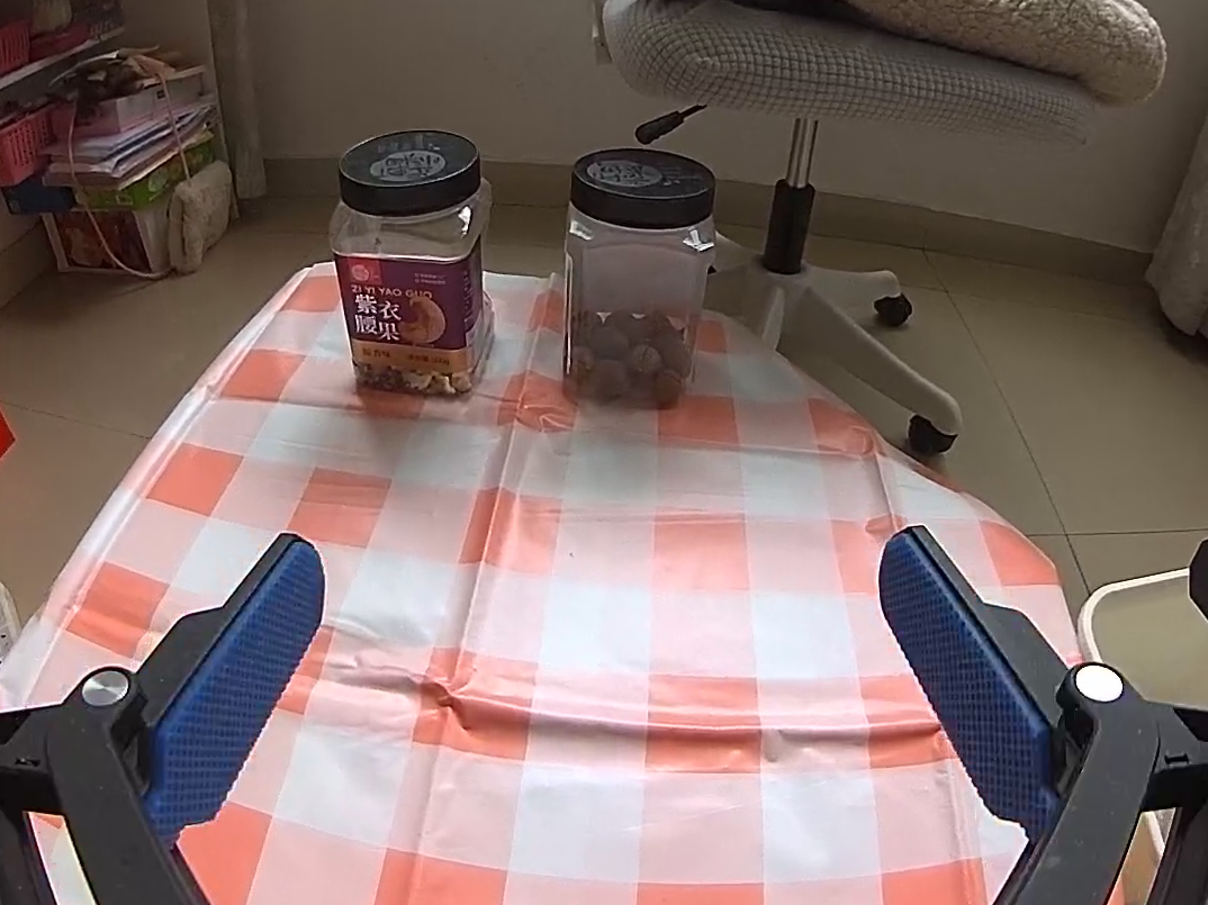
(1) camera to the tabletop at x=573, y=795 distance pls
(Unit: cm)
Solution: About 26.8 cm.
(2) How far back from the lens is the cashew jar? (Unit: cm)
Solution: About 42.2 cm.
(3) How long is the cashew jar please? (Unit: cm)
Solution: About 18.3 cm.
